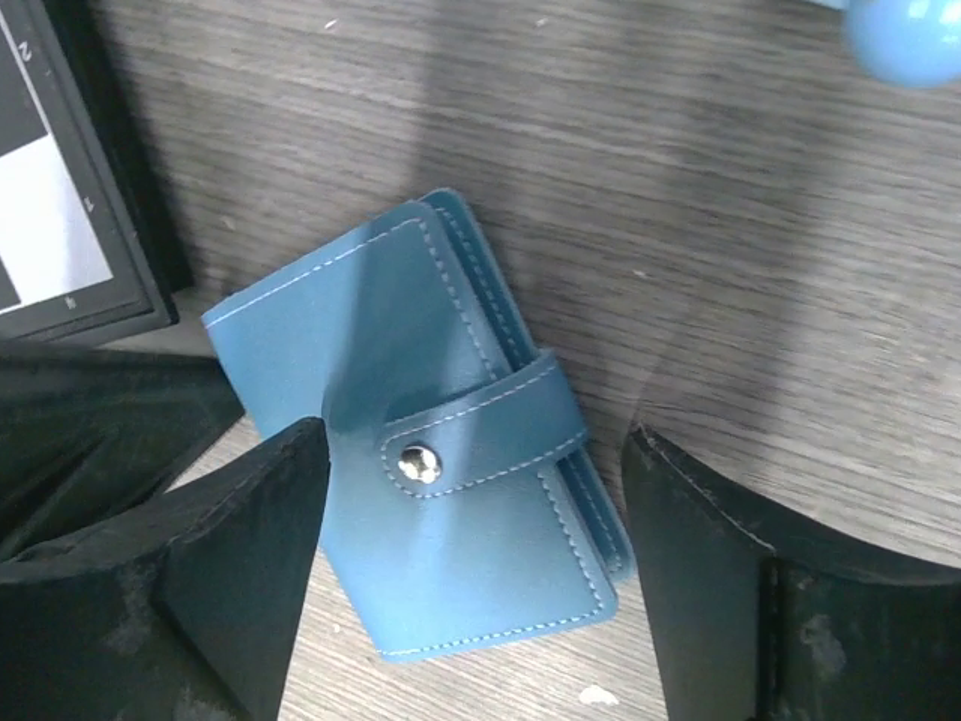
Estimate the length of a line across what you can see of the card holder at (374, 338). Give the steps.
Actual span ≈ 10.2 cm
Edge pixels: (326, 245), (538, 635)
Span in pixels = √((538 - 326)² + (635 - 245)²) = 444 px
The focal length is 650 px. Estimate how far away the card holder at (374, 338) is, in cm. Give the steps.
Distance from the camera = focal length × actual span / span in pixels = 650 × 10.2 / 444 = 14.9 cm
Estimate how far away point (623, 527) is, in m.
0.158
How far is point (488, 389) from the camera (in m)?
0.136
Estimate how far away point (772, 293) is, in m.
0.132
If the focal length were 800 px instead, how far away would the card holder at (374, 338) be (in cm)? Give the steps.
Distance from the camera = focal length × actual span / span in pixels = 800 × 10.2 / 444 = 18.4 cm
